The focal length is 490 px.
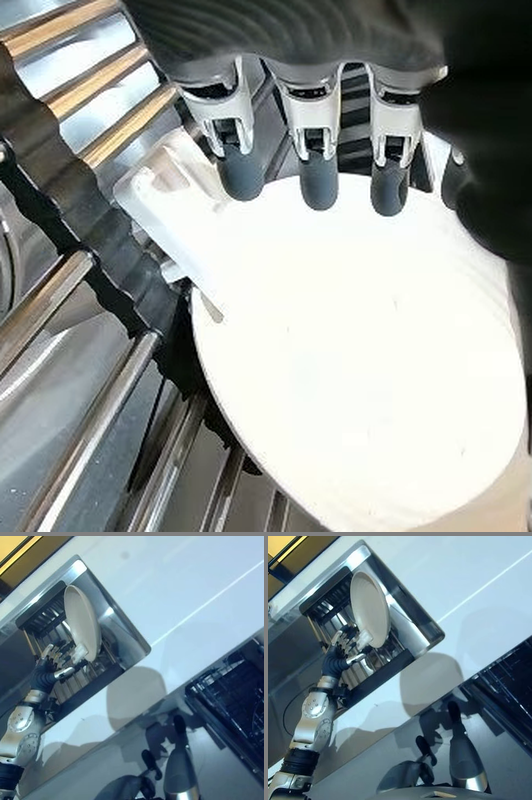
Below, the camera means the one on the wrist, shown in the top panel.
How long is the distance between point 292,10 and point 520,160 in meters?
0.04

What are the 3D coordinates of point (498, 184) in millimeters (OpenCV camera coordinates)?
(27, -10, 54)

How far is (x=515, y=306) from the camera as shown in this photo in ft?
0.20

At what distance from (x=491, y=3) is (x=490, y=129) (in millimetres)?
12

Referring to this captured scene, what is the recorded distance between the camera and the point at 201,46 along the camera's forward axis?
0.09 m

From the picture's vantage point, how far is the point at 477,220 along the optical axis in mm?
58

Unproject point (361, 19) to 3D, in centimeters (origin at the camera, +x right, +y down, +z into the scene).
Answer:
(1.4, -3.5, 7.1)

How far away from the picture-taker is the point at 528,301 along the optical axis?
5.8 centimetres

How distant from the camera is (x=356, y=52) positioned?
80 mm

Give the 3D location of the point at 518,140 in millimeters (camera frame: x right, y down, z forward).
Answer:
(26, -13, 49)

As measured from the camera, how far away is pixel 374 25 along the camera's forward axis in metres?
0.07

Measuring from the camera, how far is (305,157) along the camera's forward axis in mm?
176

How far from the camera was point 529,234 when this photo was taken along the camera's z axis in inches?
2.07

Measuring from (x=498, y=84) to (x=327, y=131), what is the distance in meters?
0.12

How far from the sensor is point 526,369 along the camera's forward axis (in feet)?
0.21

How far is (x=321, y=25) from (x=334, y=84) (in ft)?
0.23
